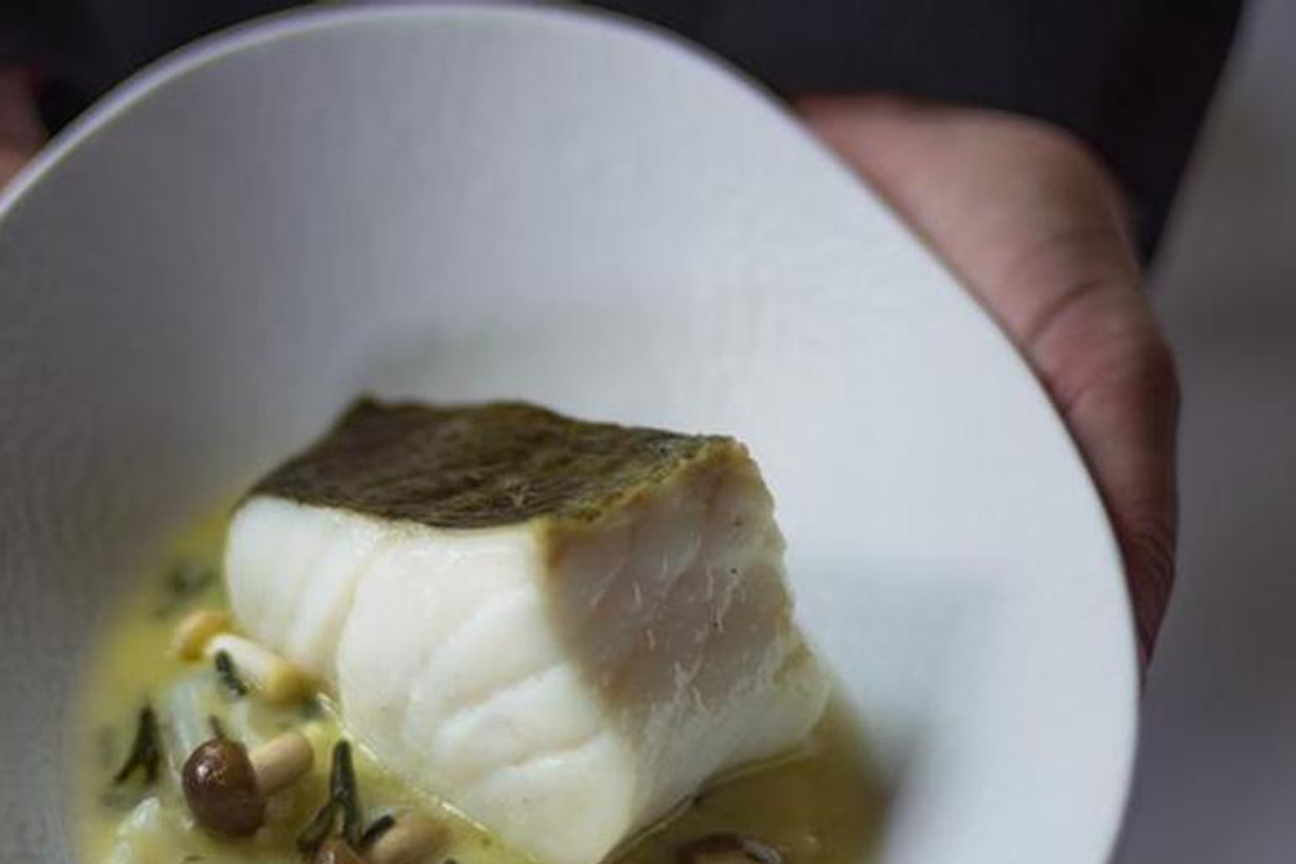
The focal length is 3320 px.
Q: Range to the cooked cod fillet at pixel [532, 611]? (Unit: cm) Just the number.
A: 43.3
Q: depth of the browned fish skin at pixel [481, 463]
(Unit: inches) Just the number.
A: 18.8
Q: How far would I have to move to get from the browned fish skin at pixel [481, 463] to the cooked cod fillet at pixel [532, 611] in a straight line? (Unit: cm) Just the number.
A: 4.9
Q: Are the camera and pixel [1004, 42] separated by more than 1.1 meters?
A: no
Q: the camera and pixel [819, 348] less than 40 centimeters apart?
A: no
